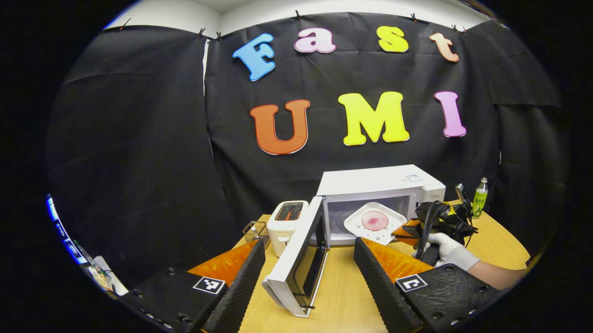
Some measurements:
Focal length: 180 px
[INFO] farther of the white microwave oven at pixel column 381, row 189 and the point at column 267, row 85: the point at column 267, row 85
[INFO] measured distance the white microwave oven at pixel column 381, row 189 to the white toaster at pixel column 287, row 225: 298 mm
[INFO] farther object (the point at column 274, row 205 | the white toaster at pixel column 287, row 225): the point at column 274, row 205
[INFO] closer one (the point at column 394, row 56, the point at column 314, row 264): the point at column 314, row 264
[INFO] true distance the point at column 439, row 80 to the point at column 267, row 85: 946 mm
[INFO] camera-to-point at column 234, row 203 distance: 947 mm
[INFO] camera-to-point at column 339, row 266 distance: 454 mm
